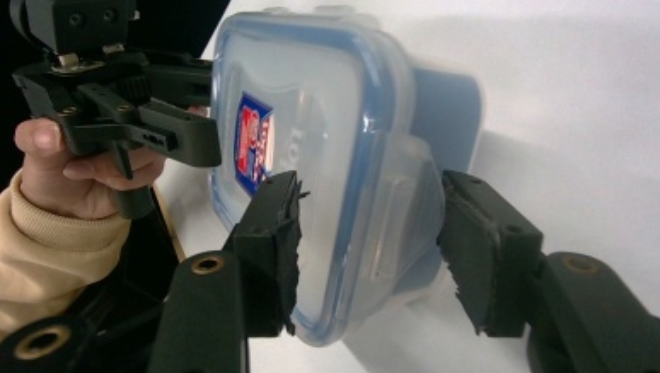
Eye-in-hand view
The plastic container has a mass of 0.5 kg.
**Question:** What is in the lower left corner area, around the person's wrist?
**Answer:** A tan sleeve with a ribbed cuff

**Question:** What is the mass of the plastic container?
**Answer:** 0.5 kg

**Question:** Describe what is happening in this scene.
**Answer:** A clear plastic food container with a blue-edged lid sits on a white surface, between the dark jaws of a gripper in the foreground. On the left, a hand coming out of a tan sleeve holds another black gripper device near the container.

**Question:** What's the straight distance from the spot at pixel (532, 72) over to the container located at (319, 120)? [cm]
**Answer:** Roughly 8.7 centimeters.

